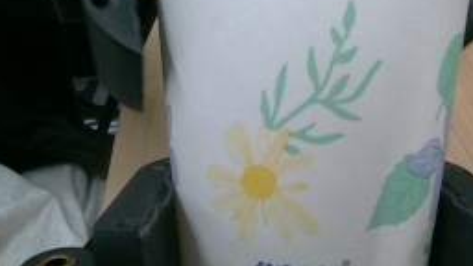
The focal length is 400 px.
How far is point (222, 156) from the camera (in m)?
0.07
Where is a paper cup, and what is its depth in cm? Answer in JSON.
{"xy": [313, 28], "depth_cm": 5.7}
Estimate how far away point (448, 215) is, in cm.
7.9
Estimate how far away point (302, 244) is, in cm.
6.9
